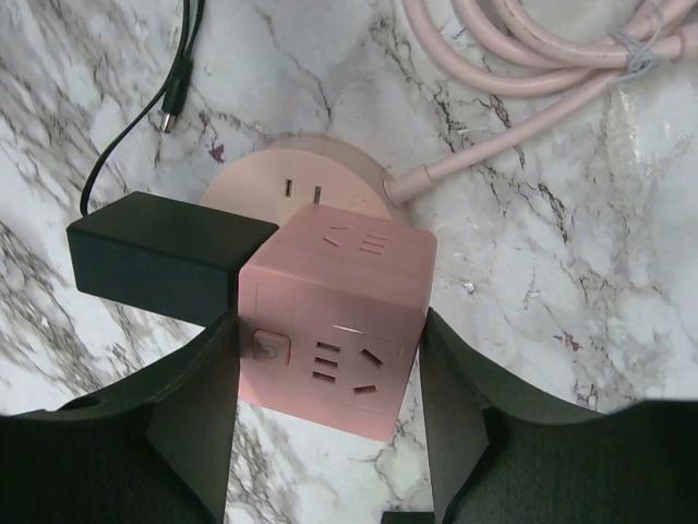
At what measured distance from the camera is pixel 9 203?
0.844 ft

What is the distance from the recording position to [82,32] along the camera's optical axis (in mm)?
200

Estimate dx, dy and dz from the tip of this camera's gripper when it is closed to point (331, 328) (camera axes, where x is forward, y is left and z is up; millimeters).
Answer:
(-18, 0, 0)

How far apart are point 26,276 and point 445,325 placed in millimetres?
291

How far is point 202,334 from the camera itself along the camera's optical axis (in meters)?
0.117

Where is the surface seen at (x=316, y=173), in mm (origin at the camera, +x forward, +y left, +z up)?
(178, 15, 39)

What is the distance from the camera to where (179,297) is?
0.160m

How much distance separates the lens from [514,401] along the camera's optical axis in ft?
0.238

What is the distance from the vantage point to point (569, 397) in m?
0.229

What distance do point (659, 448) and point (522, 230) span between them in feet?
0.567

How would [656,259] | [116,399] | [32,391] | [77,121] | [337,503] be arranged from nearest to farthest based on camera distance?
[116,399] < [656,259] < [77,121] < [337,503] < [32,391]

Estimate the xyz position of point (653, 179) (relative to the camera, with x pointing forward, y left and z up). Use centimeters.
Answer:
(17.4, -12.4, 3.6)

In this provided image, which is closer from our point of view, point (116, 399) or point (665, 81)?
point (116, 399)

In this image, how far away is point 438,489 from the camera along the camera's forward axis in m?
0.103

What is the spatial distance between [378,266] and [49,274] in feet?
0.813

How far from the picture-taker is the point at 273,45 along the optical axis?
7.23 inches

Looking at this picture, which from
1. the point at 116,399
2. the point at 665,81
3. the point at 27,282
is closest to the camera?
the point at 116,399

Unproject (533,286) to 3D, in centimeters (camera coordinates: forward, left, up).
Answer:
(20.6, -8.8, -0.9)

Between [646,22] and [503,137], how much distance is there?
60mm

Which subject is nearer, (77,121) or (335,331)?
(335,331)

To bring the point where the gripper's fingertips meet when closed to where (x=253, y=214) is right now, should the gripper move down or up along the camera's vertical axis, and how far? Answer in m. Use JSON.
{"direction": "up", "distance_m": 0.042}

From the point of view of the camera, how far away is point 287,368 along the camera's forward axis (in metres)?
0.140

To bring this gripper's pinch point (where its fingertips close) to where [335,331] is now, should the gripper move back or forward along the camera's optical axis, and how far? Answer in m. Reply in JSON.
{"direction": "back", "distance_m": 0.018}

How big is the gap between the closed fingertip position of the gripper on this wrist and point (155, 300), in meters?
0.071

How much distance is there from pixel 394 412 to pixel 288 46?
6.06 inches

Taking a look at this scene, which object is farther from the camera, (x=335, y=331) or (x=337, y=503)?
(x=337, y=503)

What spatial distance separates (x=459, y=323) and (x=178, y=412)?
16.8 centimetres
